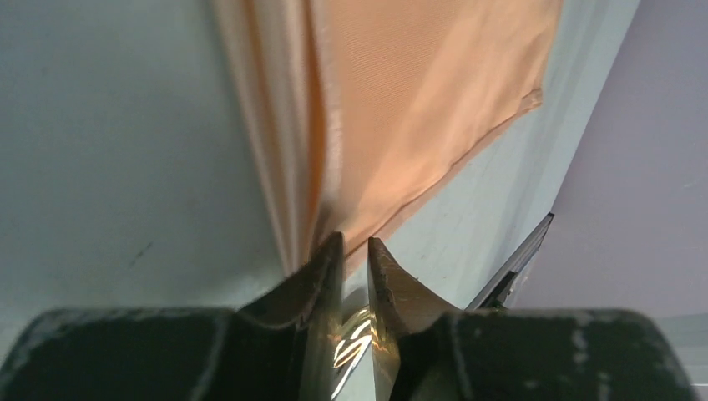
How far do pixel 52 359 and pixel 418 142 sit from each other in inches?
6.03

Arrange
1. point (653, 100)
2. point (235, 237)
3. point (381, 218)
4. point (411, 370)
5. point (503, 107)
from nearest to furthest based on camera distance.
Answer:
point (411, 370), point (235, 237), point (381, 218), point (503, 107), point (653, 100)

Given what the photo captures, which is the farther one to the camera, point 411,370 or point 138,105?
point 138,105

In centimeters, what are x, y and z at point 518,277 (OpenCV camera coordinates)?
(29.6, 13.7, 64.9)

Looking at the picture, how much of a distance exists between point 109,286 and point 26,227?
0.077 feet

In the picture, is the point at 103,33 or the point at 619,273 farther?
the point at 619,273

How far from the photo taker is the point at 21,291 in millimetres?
72

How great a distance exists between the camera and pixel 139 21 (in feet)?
0.227

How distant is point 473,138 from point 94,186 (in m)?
0.192

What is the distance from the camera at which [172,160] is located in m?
0.085

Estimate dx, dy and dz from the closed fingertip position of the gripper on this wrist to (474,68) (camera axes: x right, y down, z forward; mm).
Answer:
(62, -85, 31)

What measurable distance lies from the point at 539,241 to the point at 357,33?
693mm

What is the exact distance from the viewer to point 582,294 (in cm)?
72.4

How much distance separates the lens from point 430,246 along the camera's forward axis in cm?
24.7

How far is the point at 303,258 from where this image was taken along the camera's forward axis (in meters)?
0.131

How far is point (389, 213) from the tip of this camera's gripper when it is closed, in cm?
3.4

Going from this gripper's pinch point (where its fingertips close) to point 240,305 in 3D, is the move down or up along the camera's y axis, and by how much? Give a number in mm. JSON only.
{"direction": "down", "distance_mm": 18}

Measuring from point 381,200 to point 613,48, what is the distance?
0.497 meters

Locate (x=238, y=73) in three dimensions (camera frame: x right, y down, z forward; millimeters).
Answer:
(-27, -30, 82)

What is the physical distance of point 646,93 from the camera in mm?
550

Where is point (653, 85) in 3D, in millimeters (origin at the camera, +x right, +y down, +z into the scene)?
(453, -178, 541)

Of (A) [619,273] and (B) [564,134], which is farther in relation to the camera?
(A) [619,273]

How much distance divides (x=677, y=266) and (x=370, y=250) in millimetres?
721

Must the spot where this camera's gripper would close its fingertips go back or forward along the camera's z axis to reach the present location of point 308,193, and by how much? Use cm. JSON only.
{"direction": "back", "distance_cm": 3.1}

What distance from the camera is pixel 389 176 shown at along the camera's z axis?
0.161 m

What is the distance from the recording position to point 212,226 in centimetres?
10.2

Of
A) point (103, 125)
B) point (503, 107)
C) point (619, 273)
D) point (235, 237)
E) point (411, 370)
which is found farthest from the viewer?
point (619, 273)
